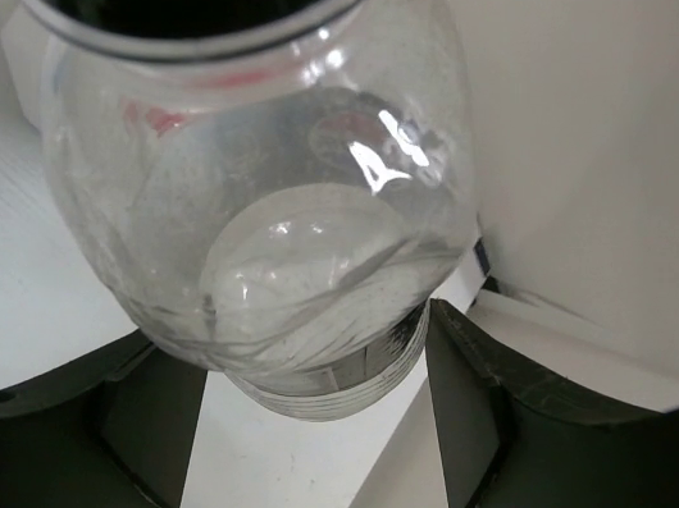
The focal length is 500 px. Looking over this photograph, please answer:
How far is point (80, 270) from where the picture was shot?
467 millimetres

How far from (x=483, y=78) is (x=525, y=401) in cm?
70.4

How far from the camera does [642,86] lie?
0.552 metres

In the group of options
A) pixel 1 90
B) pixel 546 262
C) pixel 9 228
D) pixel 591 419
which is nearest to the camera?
pixel 591 419

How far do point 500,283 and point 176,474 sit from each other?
1.071 meters

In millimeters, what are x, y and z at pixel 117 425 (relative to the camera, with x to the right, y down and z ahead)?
(-38, 29, 85)

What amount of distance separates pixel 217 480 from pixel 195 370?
602 mm

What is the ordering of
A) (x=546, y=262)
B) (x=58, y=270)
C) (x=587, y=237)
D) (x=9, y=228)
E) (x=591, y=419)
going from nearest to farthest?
1. (x=591, y=419)
2. (x=9, y=228)
3. (x=58, y=270)
4. (x=587, y=237)
5. (x=546, y=262)

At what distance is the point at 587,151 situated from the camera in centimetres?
67.4

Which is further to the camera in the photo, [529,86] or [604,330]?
[604,330]

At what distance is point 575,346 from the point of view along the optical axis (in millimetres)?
996

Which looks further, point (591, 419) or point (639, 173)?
point (639, 173)

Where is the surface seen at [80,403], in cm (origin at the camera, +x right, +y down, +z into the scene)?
(-3.8, 2.2, 7.3)

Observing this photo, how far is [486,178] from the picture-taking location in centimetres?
87.1

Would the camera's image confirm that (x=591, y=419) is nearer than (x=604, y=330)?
Yes

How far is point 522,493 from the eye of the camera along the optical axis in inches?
2.78

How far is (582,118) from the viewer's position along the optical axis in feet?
2.099

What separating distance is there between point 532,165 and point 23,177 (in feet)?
2.183

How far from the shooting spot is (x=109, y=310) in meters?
0.499

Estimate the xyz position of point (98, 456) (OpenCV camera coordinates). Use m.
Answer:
(-0.038, 0.032, 0.079)

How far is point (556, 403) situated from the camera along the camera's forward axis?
72mm

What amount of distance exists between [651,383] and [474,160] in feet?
1.683

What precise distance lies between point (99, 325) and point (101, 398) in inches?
18.20
